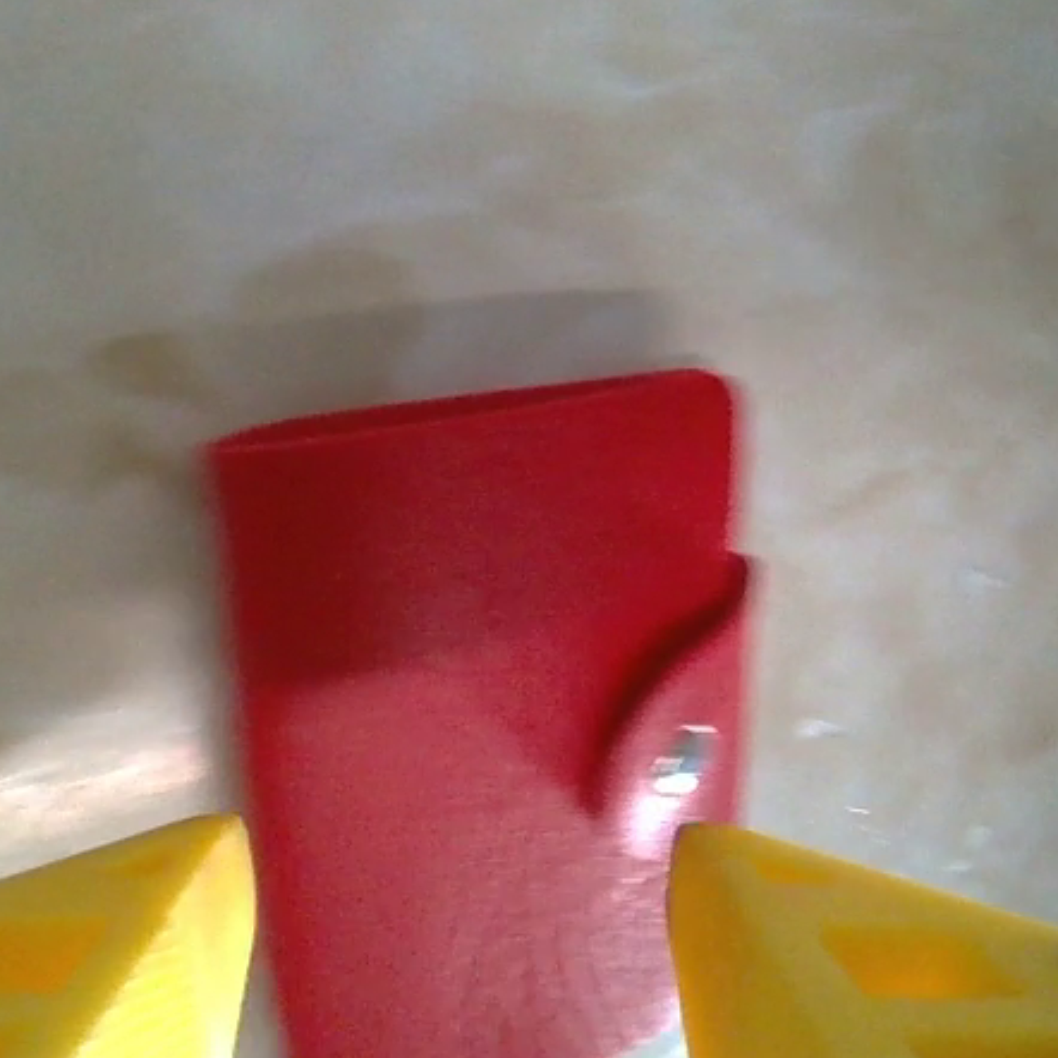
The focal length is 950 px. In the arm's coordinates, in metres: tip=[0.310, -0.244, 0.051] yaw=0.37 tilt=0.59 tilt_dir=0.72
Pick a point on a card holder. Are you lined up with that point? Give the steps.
Card holder: pixel (470, 707)
Where the gripper would land: (358, 765)
Gap right in the picture ~ 0.015 m
Gap up in the picture ~ 0.005 m
Picture right, in the arm's axes = (cos(yaw), sin(yaw)) = (cos(0.37), sin(0.37)) = (0.932, 0.362)
Picture up, in the arm's axes = (-sin(yaw), cos(yaw)) = (-0.362, 0.932)
Move = gap right * picture right + gap up * picture up = 0.015 * (0.932, 0.362) + 0.005 * (-0.362, 0.932) = (0.012, 0.010) m
Target = tip + move = (0.310, -0.244) + (0.012, 0.010) = (0.322, -0.234) m
Length of the move = sqrt(0.012**2 + 0.010**2) = 0.016 m
Lined up (within 0.02 m)? 0.016 < 0.02, so yes
